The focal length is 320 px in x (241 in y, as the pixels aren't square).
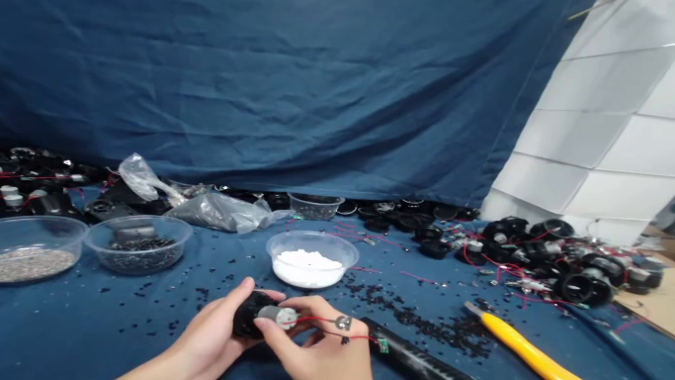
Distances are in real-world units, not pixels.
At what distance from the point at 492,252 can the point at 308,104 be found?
1.722ft

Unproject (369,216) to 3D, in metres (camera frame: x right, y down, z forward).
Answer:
(0.074, 0.088, 0.773)

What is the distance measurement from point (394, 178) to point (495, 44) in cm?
37.8

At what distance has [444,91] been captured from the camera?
2.282ft

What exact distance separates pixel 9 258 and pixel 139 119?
37.6cm

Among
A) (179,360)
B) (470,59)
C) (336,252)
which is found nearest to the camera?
(179,360)

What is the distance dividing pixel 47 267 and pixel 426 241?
62.2 cm

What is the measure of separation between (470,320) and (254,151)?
539mm

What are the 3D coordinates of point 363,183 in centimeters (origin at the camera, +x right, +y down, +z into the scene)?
(5.9, -1.7, 75.9)

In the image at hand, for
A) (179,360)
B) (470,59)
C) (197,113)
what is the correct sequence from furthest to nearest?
1. (470,59)
2. (197,113)
3. (179,360)

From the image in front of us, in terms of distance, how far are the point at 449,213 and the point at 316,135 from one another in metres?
0.468

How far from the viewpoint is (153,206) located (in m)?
0.626

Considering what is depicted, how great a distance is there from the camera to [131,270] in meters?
0.396

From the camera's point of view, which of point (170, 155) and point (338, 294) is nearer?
point (338, 294)

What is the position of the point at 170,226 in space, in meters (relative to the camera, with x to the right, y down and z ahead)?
(-0.302, 0.087, 0.538)

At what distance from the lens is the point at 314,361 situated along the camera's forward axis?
0.236 metres

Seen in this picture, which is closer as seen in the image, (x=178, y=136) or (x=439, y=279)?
(x=439, y=279)

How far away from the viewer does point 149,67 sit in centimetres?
55.8

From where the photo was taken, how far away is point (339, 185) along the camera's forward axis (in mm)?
752

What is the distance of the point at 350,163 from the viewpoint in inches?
29.88

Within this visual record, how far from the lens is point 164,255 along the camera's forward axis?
1.456ft

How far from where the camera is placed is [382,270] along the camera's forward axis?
53.1 centimetres
